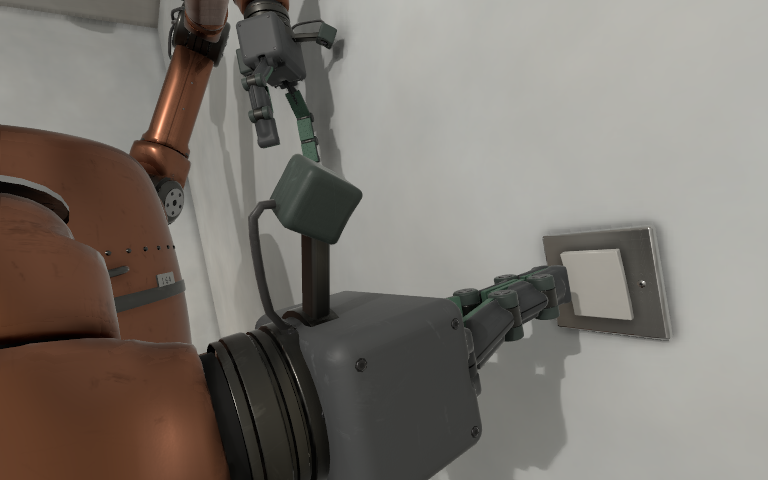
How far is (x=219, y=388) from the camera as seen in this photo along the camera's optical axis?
4.49 inches

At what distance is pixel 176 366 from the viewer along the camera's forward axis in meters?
0.112

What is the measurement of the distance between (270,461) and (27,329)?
0.252ft

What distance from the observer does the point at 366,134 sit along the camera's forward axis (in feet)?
1.750

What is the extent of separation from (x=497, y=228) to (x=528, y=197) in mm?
48

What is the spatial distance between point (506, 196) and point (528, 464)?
0.296 m

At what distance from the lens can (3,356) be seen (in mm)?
88

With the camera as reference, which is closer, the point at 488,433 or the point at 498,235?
the point at 498,235

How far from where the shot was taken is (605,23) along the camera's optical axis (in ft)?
0.874

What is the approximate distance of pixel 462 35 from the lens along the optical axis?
0.369m

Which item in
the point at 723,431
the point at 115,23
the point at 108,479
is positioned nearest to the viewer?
the point at 108,479

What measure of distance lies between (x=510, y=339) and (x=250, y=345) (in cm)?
13.7

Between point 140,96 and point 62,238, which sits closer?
point 62,238

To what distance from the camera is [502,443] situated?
1.379ft

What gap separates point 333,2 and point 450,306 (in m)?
0.570

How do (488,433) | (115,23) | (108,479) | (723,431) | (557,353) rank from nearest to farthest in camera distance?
1. (108,479)
2. (723,431)
3. (557,353)
4. (488,433)
5. (115,23)

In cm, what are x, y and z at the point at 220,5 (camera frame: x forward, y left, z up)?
(55.3, 25.3, 36.2)

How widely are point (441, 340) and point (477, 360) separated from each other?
3.2 centimetres

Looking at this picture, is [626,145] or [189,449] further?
[626,145]

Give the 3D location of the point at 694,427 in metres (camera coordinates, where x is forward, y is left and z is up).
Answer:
(0.265, -0.230, -0.139)

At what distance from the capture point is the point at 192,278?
72.83 inches

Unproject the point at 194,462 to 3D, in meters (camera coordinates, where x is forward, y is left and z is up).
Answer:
(0.099, 0.052, -0.061)

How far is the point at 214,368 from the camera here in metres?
0.120
